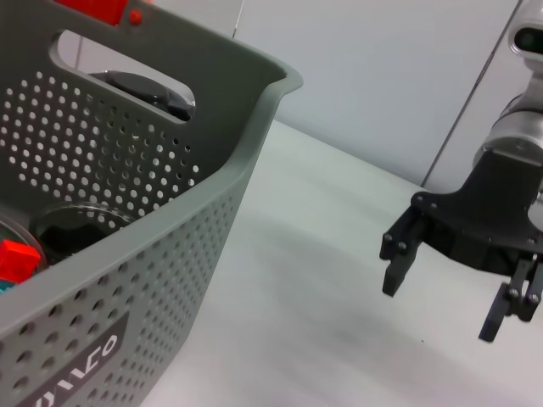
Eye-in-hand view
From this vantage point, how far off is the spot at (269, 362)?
0.359m.
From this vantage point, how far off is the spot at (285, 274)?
0.460m.
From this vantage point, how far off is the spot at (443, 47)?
0.788m.
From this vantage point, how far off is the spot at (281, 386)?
0.344m.
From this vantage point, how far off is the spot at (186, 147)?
0.342m.
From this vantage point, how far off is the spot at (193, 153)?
0.339m.
